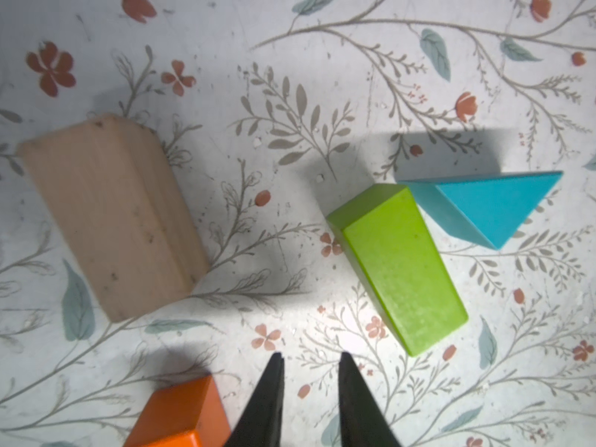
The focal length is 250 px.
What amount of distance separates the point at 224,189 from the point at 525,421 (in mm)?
217

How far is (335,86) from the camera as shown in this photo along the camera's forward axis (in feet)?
0.348

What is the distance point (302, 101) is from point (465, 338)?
0.469ft

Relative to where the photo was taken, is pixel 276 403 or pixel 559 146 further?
pixel 559 146

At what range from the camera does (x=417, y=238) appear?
0.295 feet

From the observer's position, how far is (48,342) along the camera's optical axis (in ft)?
0.373

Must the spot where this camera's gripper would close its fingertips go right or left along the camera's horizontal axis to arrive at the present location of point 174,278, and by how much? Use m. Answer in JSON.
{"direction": "left", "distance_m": 0.046}

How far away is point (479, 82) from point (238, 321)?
15.3 centimetres

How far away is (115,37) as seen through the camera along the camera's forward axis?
0.097 m

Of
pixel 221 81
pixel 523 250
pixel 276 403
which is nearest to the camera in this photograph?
pixel 276 403

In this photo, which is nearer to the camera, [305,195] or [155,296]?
[155,296]

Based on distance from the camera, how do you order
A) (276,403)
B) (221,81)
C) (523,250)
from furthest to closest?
(523,250) → (221,81) → (276,403)

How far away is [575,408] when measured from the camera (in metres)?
0.149

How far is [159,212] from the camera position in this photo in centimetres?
8.5

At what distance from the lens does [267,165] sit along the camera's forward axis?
0.358ft

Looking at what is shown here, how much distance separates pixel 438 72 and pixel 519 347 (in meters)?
0.148

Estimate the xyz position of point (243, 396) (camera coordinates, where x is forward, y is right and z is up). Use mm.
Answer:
(126, -27, -80)

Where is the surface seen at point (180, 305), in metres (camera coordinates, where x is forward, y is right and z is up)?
(0.116, -0.053, -0.035)

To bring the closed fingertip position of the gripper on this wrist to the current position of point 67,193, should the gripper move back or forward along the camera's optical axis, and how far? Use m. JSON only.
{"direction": "back", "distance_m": 0.017}

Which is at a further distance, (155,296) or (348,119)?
(348,119)

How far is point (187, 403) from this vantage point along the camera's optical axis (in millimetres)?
111

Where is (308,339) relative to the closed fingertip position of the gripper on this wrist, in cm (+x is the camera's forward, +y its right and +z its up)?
(2.9, 0.1, -0.3)

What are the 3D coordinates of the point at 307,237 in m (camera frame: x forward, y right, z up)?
(0.117, 0.005, -0.006)

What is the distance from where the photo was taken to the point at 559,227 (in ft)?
0.418

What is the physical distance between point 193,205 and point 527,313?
184 mm

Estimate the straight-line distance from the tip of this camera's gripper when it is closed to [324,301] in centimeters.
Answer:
3.2

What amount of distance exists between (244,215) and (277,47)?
0.066 meters
